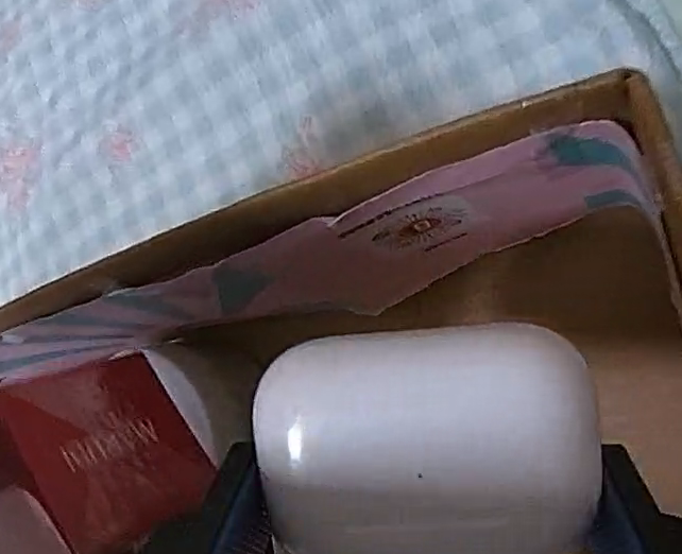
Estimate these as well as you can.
Point to the smooth white rounded plastic case, then give the depth in cm. Write "null" for anything that's not in the picture. (424, 451), 9 cm
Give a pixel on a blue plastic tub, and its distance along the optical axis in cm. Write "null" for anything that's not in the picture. null
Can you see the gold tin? No.
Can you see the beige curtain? No.
